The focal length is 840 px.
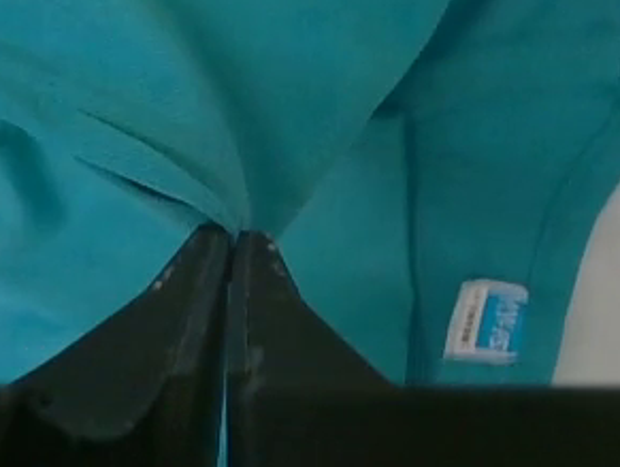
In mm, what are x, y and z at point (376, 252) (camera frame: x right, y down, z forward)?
(20, 5, 259)

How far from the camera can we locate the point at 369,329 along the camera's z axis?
270mm

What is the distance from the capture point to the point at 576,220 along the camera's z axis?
9.54 inches

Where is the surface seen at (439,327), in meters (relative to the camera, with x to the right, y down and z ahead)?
(0.040, 0.029, 0.265)

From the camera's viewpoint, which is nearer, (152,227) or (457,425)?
(457,425)

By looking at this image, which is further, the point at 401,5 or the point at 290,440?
the point at 401,5

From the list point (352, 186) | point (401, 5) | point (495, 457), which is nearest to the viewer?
point (495, 457)

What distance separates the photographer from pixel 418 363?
272mm

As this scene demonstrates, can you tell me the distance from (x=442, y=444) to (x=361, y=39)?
7.78 inches

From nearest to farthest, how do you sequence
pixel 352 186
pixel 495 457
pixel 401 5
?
pixel 495 457 < pixel 401 5 < pixel 352 186

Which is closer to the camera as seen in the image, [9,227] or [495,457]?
[495,457]

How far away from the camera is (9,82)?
0.25 meters

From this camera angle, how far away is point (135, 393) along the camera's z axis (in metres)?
0.08

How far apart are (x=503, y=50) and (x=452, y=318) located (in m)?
0.09

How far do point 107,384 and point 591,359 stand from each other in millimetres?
222

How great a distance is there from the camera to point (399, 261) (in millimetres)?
258

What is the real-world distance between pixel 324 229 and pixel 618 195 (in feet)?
0.28

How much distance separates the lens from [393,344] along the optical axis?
0.889ft

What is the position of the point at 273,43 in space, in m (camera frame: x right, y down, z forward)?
(-0.010, -0.052, 0.225)

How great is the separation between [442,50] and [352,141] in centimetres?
3.6

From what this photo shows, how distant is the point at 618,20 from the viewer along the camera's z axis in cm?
21.3

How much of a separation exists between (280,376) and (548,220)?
0.18m

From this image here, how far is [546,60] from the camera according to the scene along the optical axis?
0.730 ft
